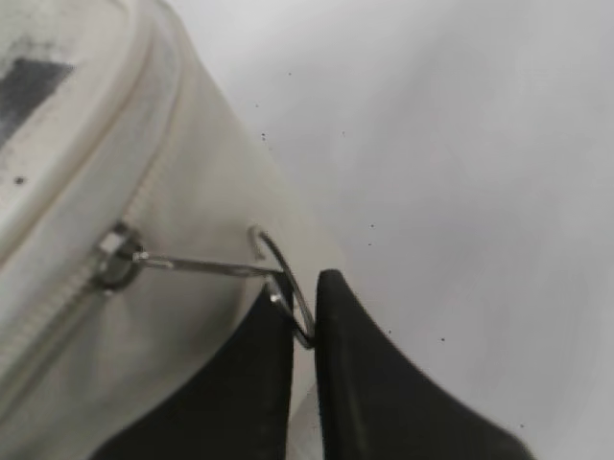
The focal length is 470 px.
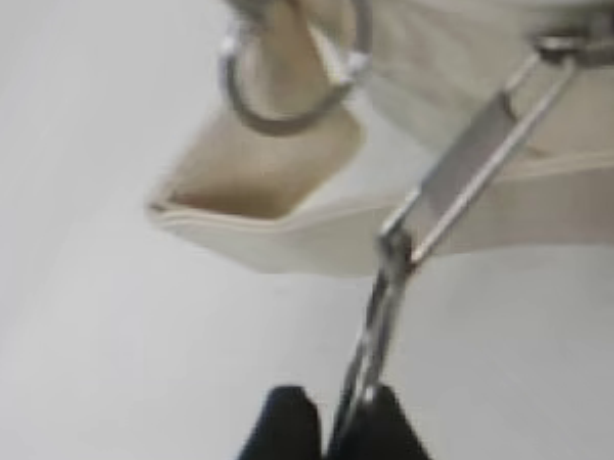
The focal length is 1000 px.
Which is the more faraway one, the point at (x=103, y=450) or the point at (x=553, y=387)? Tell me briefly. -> The farther one is the point at (x=103, y=450).
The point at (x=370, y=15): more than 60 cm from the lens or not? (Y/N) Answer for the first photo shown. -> N
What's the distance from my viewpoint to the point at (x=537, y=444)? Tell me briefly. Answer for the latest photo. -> The camera is 15.3 cm from the point at (x=537, y=444).
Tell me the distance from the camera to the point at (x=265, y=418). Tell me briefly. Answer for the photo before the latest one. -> 6.5 cm or so.
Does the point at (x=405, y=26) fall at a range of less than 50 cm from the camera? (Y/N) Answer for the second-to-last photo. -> Y
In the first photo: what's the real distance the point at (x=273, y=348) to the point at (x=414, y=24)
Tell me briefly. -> The distance is about 20.9 cm.
